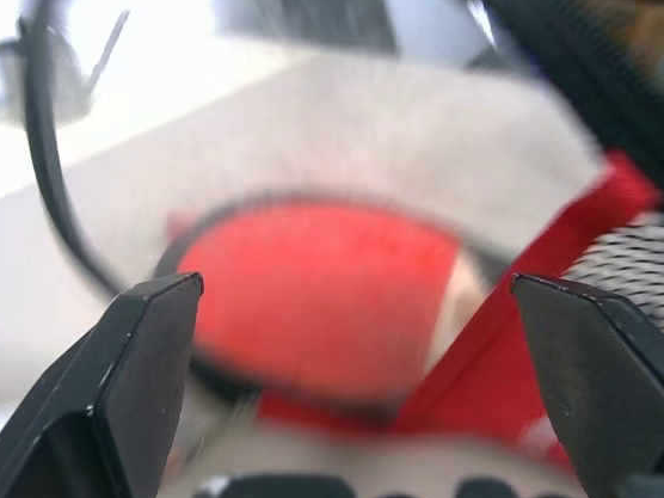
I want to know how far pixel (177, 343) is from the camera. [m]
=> 0.087
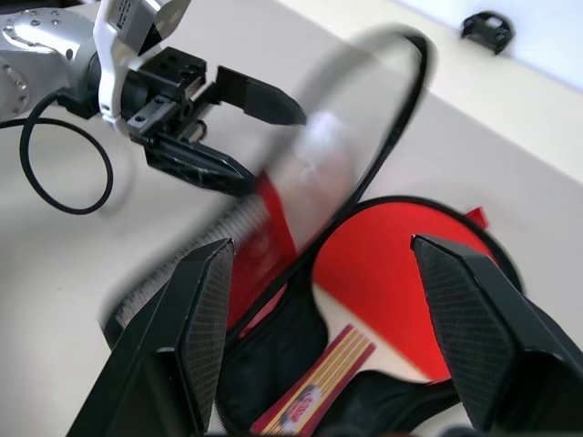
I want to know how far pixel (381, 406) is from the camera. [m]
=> 0.248
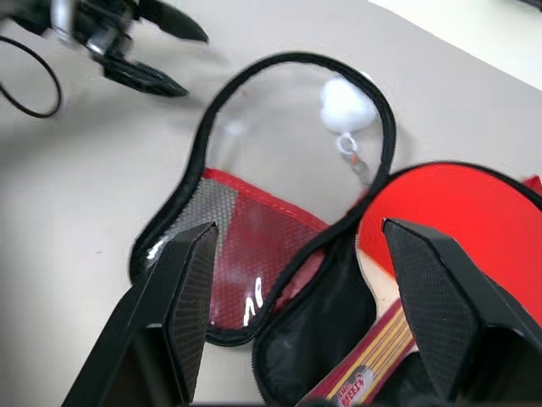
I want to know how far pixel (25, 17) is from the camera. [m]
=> 0.247
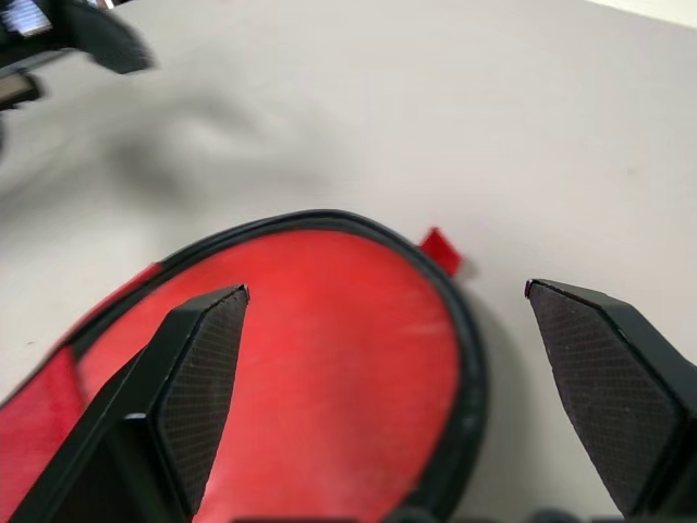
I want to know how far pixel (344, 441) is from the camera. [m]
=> 0.165
